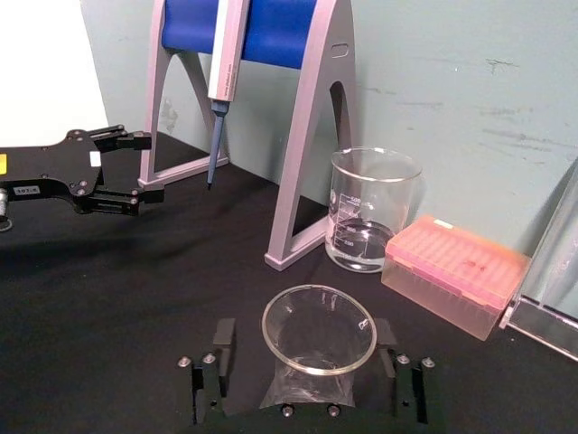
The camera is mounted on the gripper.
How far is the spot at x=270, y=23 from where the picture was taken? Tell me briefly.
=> I'd say 360 millimetres.
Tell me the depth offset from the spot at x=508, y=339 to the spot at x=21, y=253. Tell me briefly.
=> by 83 millimetres
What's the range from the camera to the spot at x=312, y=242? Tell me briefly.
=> 427 millimetres or so.
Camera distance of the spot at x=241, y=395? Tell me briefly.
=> Roughly 268 millimetres.
